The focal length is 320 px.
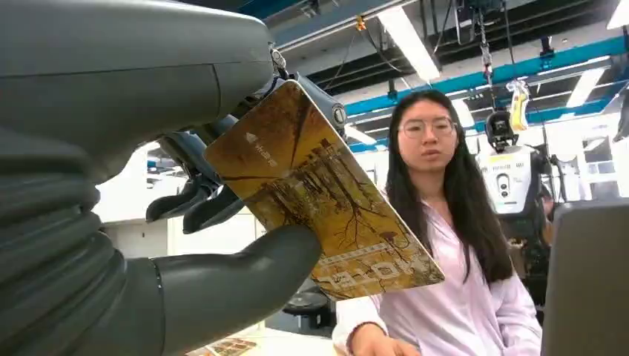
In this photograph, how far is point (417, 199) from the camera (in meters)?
0.71

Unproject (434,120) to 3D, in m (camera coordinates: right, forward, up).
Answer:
(0.244, 0.676, 0.126)

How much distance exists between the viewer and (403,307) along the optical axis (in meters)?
0.67

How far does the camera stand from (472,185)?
2.309ft

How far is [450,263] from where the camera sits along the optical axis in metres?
0.65

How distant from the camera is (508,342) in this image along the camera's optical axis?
0.63 meters

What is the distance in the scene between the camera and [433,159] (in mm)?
687

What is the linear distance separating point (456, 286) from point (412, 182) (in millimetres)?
238

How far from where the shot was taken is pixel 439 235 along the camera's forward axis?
67.9 cm

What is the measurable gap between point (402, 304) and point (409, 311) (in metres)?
0.02

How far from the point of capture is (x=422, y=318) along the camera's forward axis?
647mm

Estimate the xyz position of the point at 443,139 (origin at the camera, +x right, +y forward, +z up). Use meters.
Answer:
(0.264, 0.679, 0.087)

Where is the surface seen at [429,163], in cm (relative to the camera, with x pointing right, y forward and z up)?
(23.9, 69.1, 3.5)

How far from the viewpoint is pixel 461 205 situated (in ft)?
2.29
